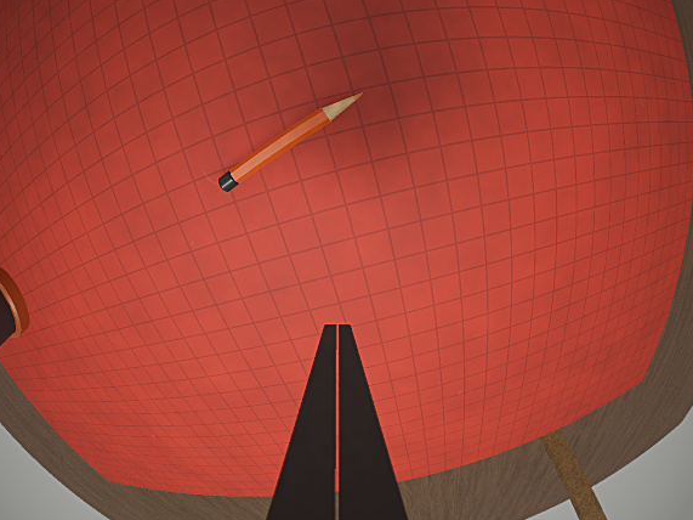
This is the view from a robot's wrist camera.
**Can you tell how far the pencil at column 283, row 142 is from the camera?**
17.1 centimeters

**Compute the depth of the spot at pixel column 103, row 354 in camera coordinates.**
24.1 centimeters

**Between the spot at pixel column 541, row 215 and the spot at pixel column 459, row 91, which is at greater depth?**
the spot at pixel column 541, row 215

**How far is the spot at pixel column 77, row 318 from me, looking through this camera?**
22.3 centimeters

